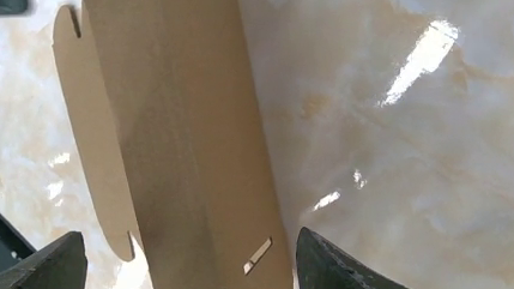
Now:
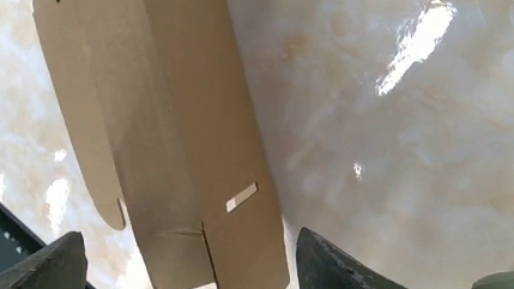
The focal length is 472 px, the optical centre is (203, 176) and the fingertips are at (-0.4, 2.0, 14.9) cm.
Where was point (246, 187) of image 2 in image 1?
[261, 244]
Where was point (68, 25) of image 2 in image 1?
[88, 60]
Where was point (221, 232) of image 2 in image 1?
out of view
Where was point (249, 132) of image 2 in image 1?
[265, 186]
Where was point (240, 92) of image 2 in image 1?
[258, 147]
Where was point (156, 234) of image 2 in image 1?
out of view
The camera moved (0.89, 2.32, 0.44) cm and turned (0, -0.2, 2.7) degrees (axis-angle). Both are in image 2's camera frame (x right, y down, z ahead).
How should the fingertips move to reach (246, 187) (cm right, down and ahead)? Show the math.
Match in image 1: (261, 244)
Lens distortion: small
With the camera's turn undone = (261, 244) rotated by (0, 0.2, -2.7) degrees = (266, 241)
Disparity in y = 241 - 187 = 54 px
Pixels from centre = 241 - 176 = 65 px
Depth = (focal length * move down - pixels from centre * move ahead) / disparity = (472 * 2.32 - 65 * 0.44) / 54 = (1095.04 - 28.6) / 54 = 1066.44 / 54 = 19.7 cm
Right of the camera = (x - centre x) * depth / focal length = (246 - 203) * 19.7 / 472 = 1.8 cm
Down from the camera = (y - centre y) * depth / focal length = (187 - 176) * 19.7 / 472 = 0.5 cm
From the fingertips = (right, down, depth) - fingertips = (1.8, 0.5, 19.7) - (-0.4, 2.0, 14.9) = (2.2, -1.5, 4.8) cm
Would closing now pinch that exact spot? no
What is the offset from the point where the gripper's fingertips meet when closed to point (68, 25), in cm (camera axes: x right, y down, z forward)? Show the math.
Match in image 1: (88, 60)
Lens distortion: small
With the camera's turn undone = (88, 60) rotated by (0, 0.2, -2.7) degrees = (84, 66)
Disparity in y = 66 - 25 = 41 px
Pixels from centre = 66 - 176 = -110 px
Depth = (focal length * move down - pixels from centre * move ahead) / disparity = (472 * 2.32 - (-110) * 0.44) / 41 = (1095.04 - (-48.4)) / 41 = 1143.44 / 41 = 27.9 cm
Right of the camera = (x - centre x) * depth / focal length = (68 - 203) * 27.9 / 472 = -8.0 cm
Down from the camera = (y - centre y) * depth / focal length = (25 - 176) * 27.9 / 472 = -8.9 cm
From the fingertips = (right, down, depth) - fingertips = (-8.0, -8.9, 27.9) - (-0.4, 2.0, 14.9) = (-7.6, -10.9, 13.0) cm
Would closing now pinch that exact spot? no
